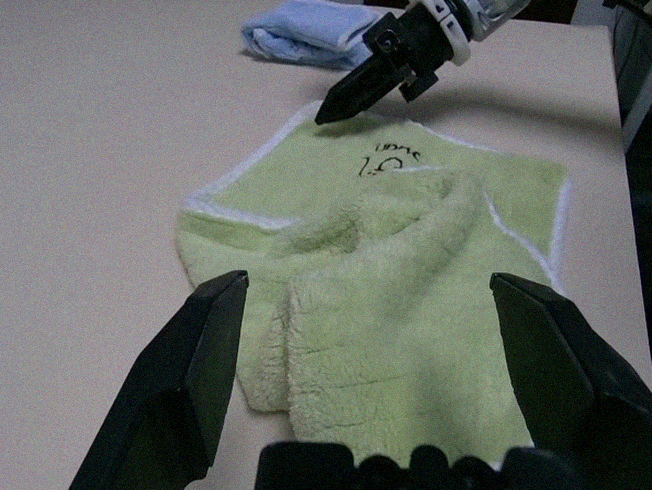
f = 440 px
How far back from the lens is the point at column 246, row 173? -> I'd estimate 33.4 cm.
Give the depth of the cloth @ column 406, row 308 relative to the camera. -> Looks like 20.1 cm.
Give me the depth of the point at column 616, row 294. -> It's 24.0 cm away.
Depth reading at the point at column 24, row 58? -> Its depth is about 54.7 cm.
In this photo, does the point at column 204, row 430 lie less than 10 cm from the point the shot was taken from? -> Yes
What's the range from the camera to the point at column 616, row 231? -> 28.1 cm.
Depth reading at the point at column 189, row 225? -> I'd say 27.5 cm.
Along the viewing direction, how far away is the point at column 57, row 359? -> 21.0 cm from the camera.
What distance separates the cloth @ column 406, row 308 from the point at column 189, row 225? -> Estimated: 15.0 cm.
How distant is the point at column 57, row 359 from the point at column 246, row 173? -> 18.0 cm
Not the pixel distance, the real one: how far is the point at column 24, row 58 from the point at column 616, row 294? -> ~67.6 cm
